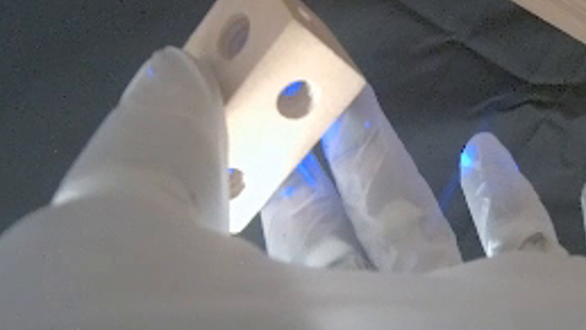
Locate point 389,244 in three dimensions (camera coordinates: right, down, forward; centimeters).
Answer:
(2.3, 1.7, 11.8)

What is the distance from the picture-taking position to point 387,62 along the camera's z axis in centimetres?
52.2

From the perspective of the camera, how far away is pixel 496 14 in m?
0.47

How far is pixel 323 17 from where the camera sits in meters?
0.56

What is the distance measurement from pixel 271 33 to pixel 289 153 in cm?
2.6

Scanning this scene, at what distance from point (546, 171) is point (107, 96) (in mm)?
503

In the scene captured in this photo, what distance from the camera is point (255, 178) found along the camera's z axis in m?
0.13

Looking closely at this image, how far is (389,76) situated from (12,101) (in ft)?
1.58

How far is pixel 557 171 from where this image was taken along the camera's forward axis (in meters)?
0.43

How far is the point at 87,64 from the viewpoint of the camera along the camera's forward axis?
700mm

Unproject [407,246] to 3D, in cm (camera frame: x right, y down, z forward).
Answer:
(2.7, 1.8, 11.6)

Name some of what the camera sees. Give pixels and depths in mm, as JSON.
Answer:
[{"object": "wooden block", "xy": [273, 89], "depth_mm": 125}]

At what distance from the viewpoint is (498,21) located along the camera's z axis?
47.2cm

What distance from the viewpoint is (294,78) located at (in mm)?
124
